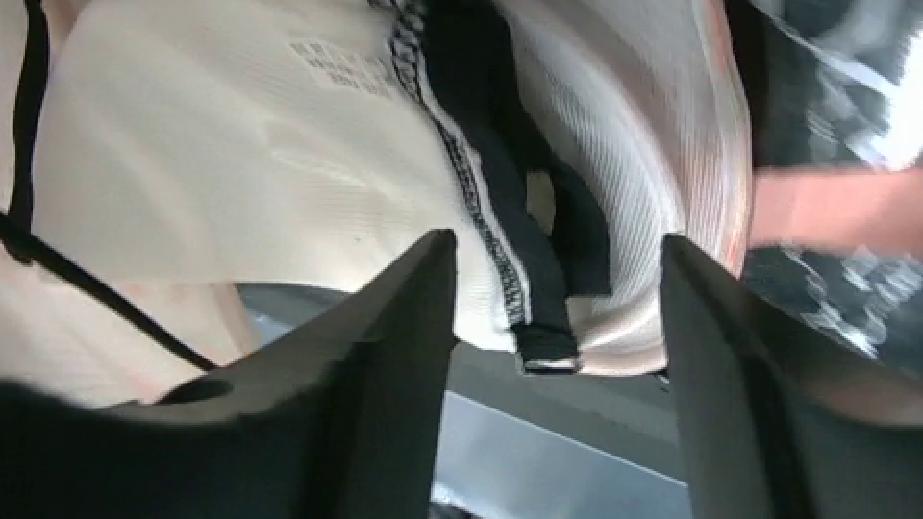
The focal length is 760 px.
Forward gap along the gripper's pointing direction between gripper tips and the thin black strap at (x=35, y=68)? (in inches) Roughly is fine. Number only.
3

Is the gripper pointing at the thin black strap at (x=35, y=68) tightly enough, meaning within 2in? True or false?
false

